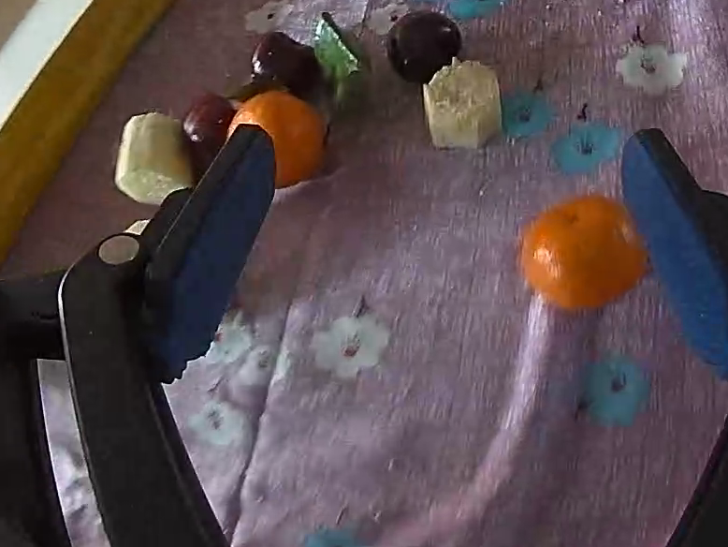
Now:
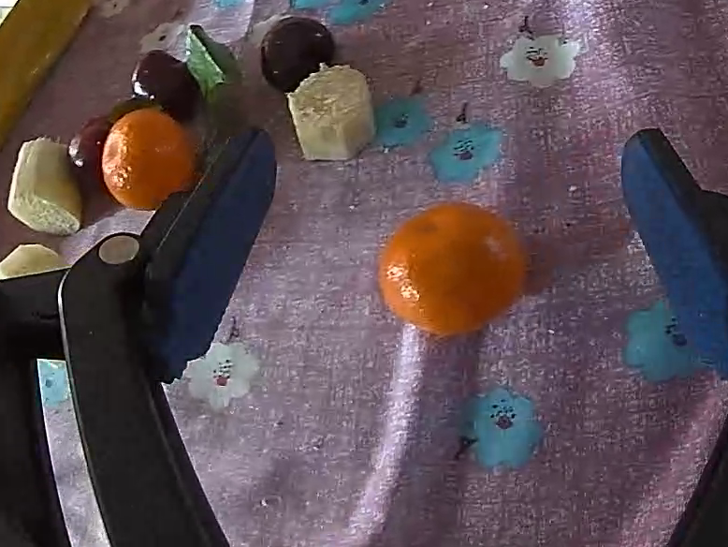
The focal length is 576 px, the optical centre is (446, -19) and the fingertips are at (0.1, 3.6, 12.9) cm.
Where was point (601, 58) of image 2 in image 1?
[707, 72]
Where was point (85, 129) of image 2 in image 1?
[202, 106]
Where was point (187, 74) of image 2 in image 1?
[310, 57]
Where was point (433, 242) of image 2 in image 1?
[577, 227]
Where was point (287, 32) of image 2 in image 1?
[416, 24]
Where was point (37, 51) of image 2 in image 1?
[134, 20]
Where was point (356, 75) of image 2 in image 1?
[487, 71]
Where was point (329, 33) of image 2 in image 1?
[456, 27]
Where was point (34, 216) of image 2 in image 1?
[146, 192]
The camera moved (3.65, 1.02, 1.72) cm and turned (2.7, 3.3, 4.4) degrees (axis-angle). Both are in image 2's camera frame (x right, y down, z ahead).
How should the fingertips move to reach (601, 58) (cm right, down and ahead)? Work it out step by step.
Same point in image 1: (707, 72)
Lens distortion: too large to triangulate
Depth by eye ≈ 18.1 cm
Right of the camera ≈ 5.0 cm
Down from the camera ≈ 2.5 cm
Offset = (right, down, depth) − fingertips = (5.0, 2.5, 18.1) − (0.1, 3.6, 12.9) = (4.9, -1.1, 5.2) cm
Between the fingers? no
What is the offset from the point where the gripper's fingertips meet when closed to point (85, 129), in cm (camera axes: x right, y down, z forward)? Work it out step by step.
Same point in image 1: (202, 106)
Lens distortion: too large to triangulate
Depth by eye ≈ 19.4 cm
Right of the camera ≈ -14.6 cm
Down from the camera ≈ 6.0 cm
Offset = (right, down, depth) − fingertips = (-14.6, 6.0, 19.4) − (0.1, 3.6, 12.9) = (-14.7, 2.4, 6.5) cm
Between the fingers? no
